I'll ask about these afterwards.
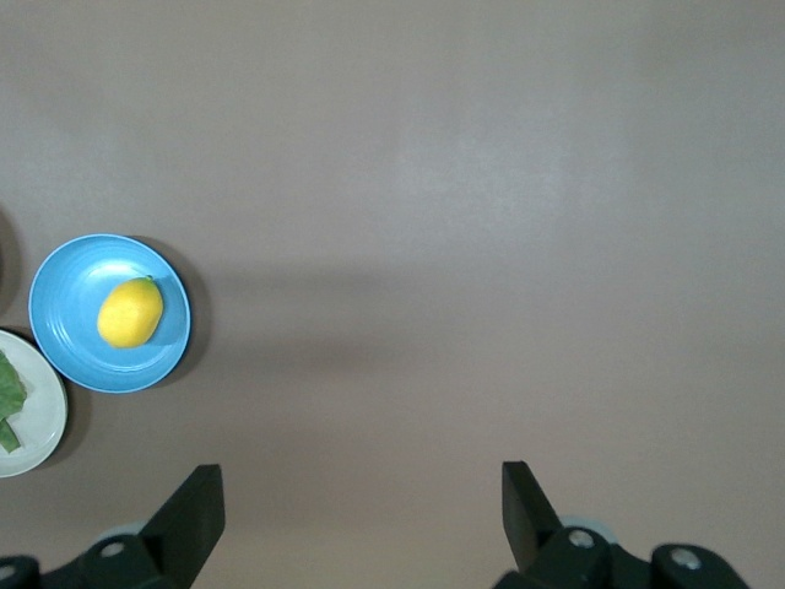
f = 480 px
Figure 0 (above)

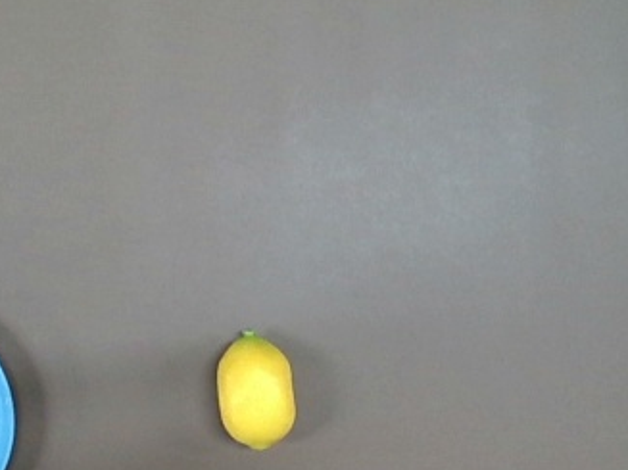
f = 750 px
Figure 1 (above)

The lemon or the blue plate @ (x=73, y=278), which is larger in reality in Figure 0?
the blue plate
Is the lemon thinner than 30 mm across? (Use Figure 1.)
nope
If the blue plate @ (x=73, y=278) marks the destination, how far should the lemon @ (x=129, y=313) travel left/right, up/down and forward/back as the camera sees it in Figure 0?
left 101 mm / up 43 mm / forward 53 mm
